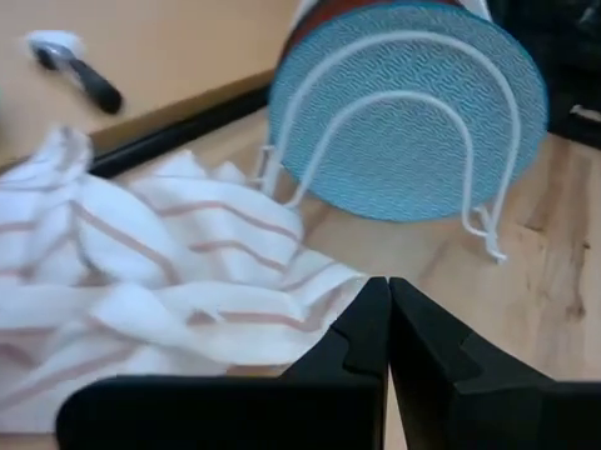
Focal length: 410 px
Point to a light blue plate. (412, 114)
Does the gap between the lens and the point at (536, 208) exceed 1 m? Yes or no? No.
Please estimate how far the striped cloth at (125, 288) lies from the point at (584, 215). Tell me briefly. Approximately 0.503 m.
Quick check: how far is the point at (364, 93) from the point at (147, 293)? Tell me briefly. Approximately 0.215 m.
